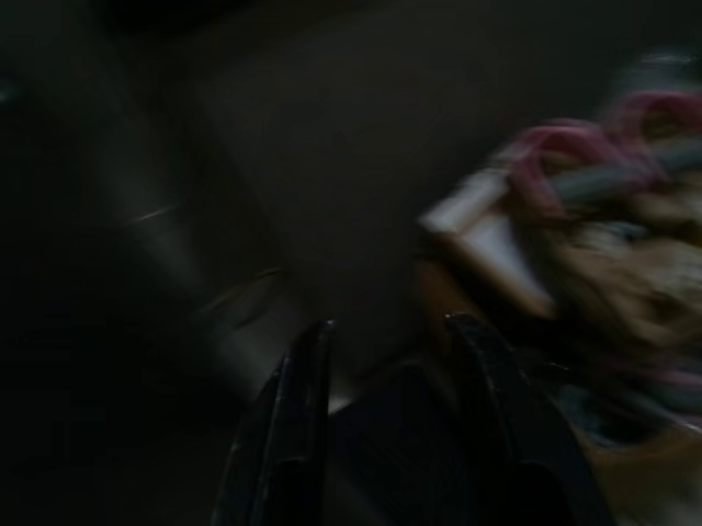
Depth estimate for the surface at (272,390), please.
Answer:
3.3 inches.
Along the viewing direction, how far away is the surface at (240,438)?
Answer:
It's 3.0 inches away.
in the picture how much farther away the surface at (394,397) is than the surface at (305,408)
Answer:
That's about 29.9 inches.
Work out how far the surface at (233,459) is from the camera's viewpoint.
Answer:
It's roughly 2.8 inches from the lens.
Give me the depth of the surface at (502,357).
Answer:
3.5 inches.
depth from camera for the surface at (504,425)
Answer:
2.9 inches, roughly.
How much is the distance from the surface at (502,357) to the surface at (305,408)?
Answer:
That's roughly 1.6 inches.
